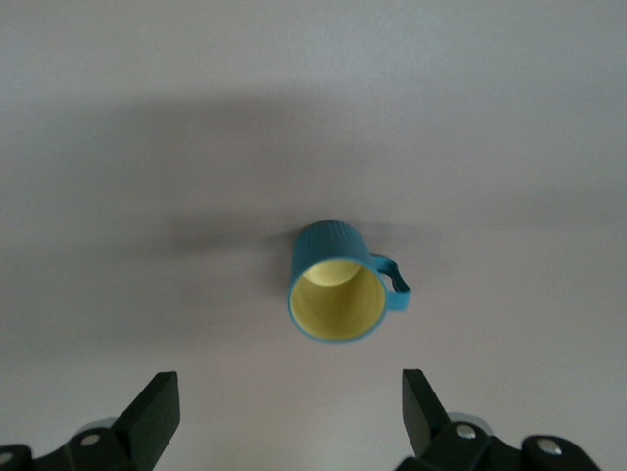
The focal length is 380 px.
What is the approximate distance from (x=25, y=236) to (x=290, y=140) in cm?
28.3

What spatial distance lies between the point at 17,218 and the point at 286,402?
357 millimetres

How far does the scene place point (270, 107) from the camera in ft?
1.121

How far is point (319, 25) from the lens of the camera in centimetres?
31.8

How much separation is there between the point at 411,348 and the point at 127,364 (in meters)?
0.334

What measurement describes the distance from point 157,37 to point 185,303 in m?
0.259

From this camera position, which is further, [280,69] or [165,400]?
[280,69]

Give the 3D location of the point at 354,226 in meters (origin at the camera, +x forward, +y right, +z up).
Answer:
(0.387, 0.039, 0.011)

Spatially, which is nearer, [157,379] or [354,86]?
[157,379]

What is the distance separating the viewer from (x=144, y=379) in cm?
44.9

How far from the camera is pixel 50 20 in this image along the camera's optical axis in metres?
0.309

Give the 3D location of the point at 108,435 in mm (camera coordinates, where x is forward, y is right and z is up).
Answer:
(107, -59, -56)

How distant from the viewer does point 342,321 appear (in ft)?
1.148

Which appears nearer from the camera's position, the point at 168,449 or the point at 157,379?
the point at 157,379

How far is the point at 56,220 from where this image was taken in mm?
372

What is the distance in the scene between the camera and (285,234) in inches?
15.26

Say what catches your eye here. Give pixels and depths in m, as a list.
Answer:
- cup [336, 293]: 0.394 m

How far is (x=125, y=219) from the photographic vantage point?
1.229 feet
